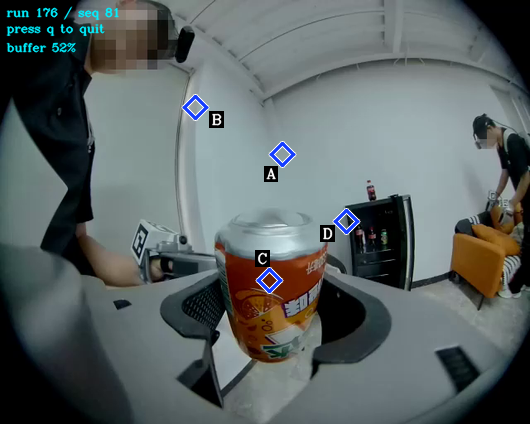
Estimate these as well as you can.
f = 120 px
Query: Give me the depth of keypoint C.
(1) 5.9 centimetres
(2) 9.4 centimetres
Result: 1
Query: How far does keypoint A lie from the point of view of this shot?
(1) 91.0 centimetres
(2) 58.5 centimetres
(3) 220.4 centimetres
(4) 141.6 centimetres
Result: 4
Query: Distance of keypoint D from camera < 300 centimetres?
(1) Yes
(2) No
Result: 1
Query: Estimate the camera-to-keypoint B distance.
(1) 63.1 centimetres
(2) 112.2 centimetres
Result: 1
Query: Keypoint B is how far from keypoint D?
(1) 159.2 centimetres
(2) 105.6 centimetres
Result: 1
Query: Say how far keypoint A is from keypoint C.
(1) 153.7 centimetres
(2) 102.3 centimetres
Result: 1
